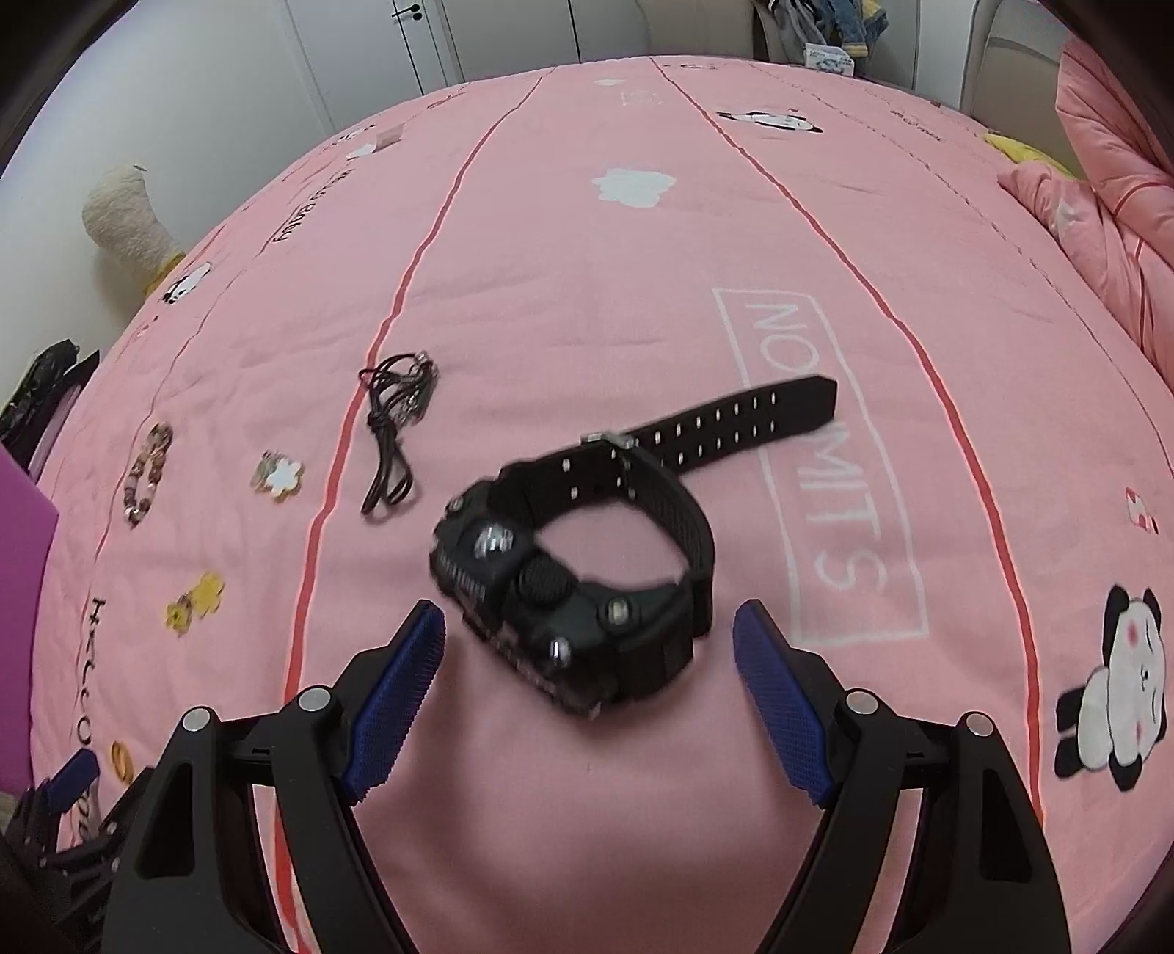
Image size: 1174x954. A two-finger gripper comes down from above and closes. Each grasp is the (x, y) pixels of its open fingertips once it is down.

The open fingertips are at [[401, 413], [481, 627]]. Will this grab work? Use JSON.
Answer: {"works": false, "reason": "finger_hits_object"}

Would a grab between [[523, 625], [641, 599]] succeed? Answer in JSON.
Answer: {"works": false, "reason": "too_narrow"}

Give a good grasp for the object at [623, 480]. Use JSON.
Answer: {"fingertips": [[420, 534], [728, 476]]}

